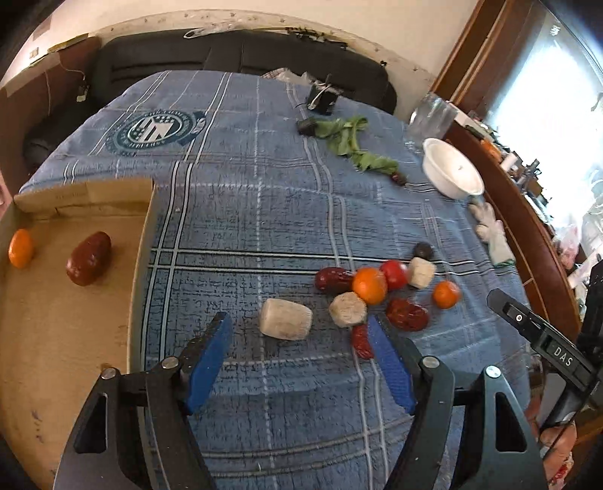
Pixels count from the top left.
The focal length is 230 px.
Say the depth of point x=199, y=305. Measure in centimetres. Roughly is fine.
Roughly 15 cm

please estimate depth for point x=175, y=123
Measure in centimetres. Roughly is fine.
Roughly 27 cm

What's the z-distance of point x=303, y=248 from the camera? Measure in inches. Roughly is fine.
Roughly 8 in

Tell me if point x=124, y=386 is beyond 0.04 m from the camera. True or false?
True

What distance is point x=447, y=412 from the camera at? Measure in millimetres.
Roughly 44 mm

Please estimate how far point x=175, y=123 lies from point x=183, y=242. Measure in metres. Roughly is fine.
Roughly 0.22 m

